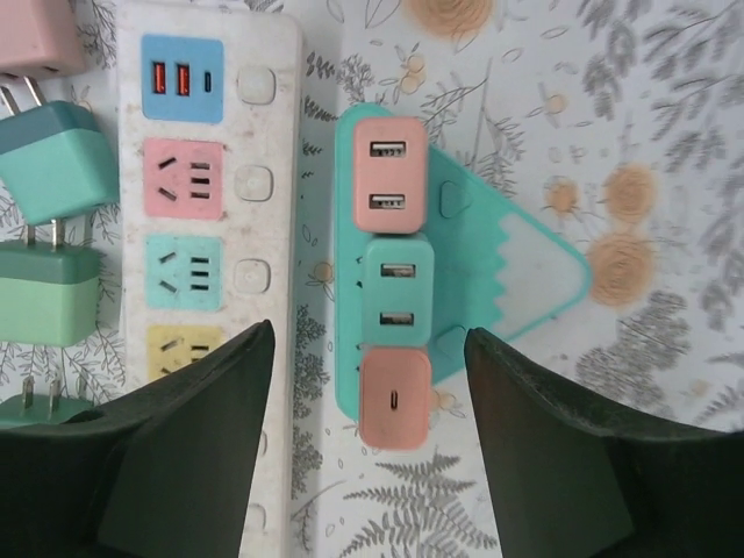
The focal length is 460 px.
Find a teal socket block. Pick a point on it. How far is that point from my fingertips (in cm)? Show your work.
Where the fingertips would meet: at (369, 336), depth ≈ 14.9 cm
Teal socket block: at (399, 262), depth ≈ 16.3 cm
Forward = object depth − fingertip depth = 16.3 − 14.9 = 1.4 cm
Right of the fingertips ≈ 1.1 cm
Down from the fingertips ≈ -2.4 cm
Straight-line distance = √(forward² + right² + down²) = √(1.4² + 1.1² + (-2.4)²) = 3.0 cm
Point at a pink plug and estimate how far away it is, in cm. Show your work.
Position in the image: (391, 145)
Edge pixels: (390, 117), (390, 233)
Size in the image = 233 − 117 = 116 px
Physical size ≈ 3.9 cm
Distance = focal length × physical size / size in the image = 460 × 3.9 / 116 = 15.5 cm
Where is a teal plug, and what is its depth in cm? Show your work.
Position in the image: (58, 163)
Edge pixels: (27, 78), (73, 215)
Size in the image = √((73 − 27)² + (215 − 78)²) = 145 px
Physical size ≈ 6.5 cm
Distance = focal length × physical size / size in the image = 460 × 6.5 / 145 = 20.6 cm
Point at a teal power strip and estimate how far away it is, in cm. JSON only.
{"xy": [463, 231], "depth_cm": 20.3}
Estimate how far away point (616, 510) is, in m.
0.061
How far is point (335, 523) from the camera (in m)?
0.270
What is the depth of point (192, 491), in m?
0.084
